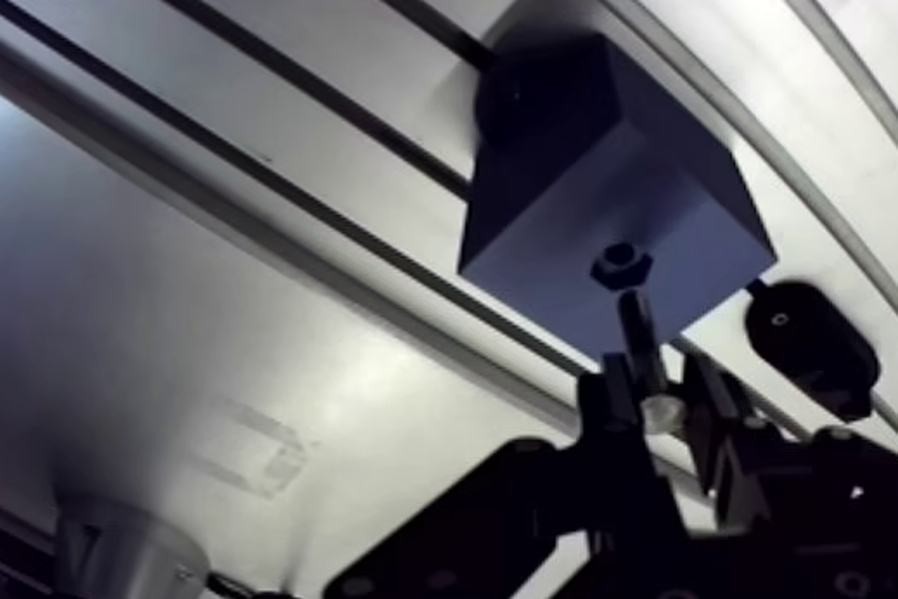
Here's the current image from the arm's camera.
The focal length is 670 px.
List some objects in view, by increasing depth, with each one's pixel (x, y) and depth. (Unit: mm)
1. blue box: [582, 153]; 182 mm
2. black oval plastic part: [791, 326]; 304 mm

